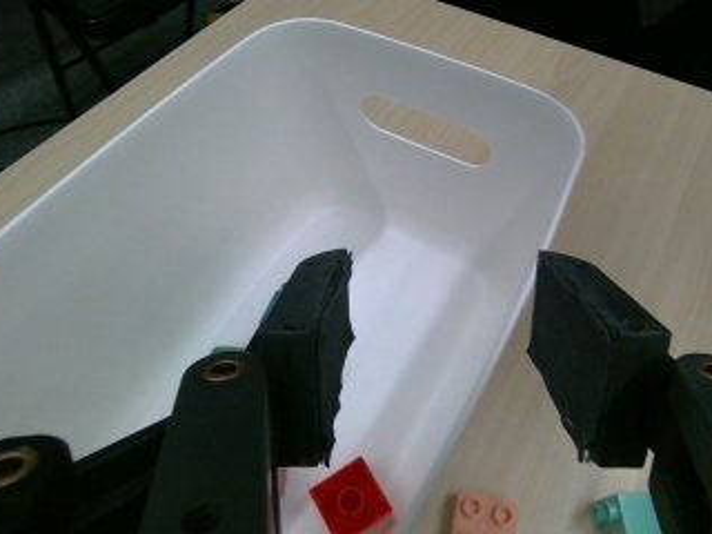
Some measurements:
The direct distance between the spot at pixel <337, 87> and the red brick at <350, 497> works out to 229 millimetres.
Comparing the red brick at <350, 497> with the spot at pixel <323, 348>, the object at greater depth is the red brick at <350, 497>.
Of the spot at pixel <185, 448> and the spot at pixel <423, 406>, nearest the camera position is the spot at pixel <185, 448>.
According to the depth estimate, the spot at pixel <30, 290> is 213 millimetres from the camera.
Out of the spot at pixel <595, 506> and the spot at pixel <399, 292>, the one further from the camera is the spot at pixel <399, 292>.
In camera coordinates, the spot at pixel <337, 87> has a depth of 289 millimetres.
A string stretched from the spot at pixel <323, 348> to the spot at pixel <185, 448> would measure 27 millimetres.
